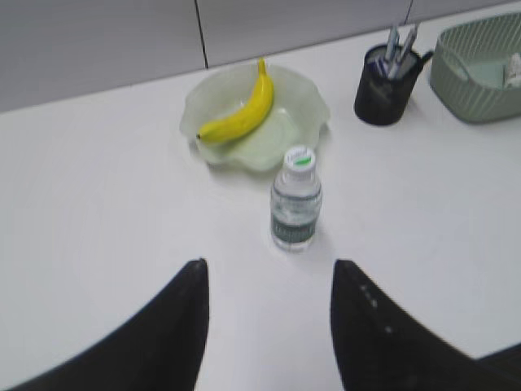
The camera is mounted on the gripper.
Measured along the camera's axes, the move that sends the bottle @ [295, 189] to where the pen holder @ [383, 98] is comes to 142 mm to the right, 128 mm up and 178 mm forward.
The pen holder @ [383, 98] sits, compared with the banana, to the right in the photo.
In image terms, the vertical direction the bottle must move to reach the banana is up.
